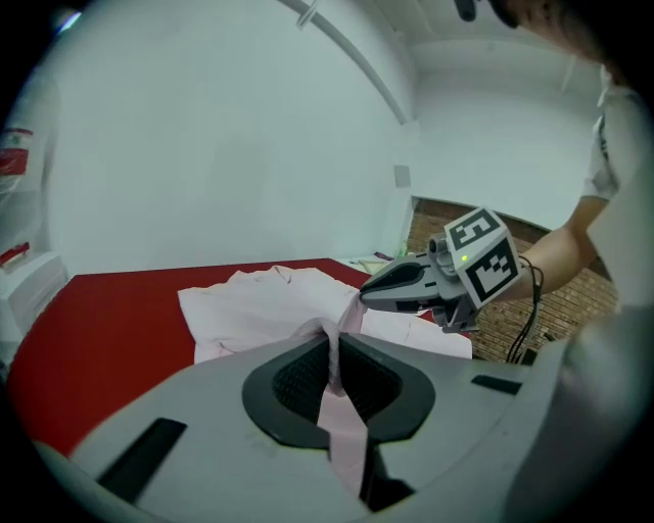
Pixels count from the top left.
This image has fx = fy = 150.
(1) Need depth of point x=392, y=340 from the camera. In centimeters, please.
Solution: 32.6 cm
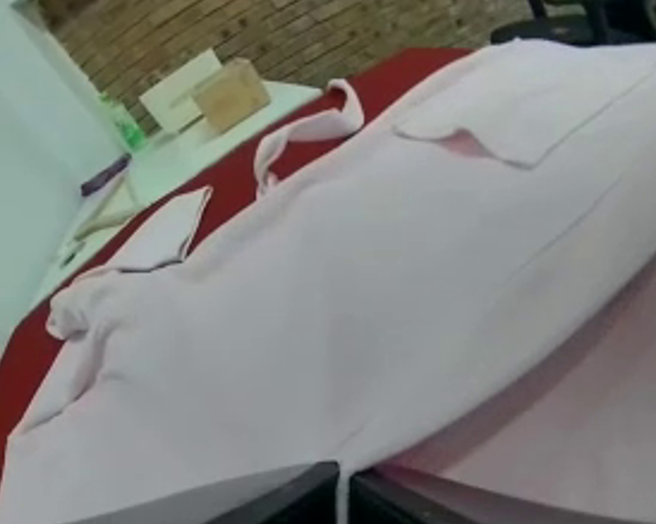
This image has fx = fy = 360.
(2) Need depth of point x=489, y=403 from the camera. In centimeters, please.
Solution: 12.0 cm
